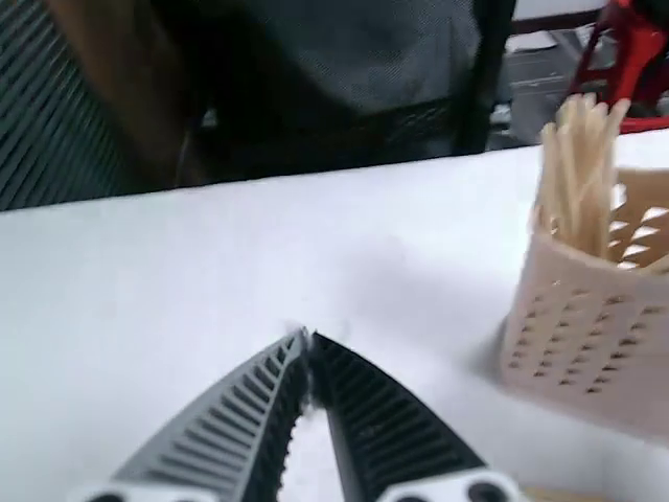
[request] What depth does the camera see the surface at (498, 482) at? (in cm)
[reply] 7.6 cm from the camera.
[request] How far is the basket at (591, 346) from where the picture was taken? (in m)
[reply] 0.258 m, roughly.
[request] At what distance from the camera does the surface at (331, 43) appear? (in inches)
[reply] Its depth is about 24.9 in.
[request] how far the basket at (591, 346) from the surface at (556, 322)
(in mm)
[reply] Straight line: 25 mm.
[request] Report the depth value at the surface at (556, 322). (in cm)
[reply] 25.4 cm.
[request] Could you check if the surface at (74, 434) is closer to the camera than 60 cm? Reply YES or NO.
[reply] YES
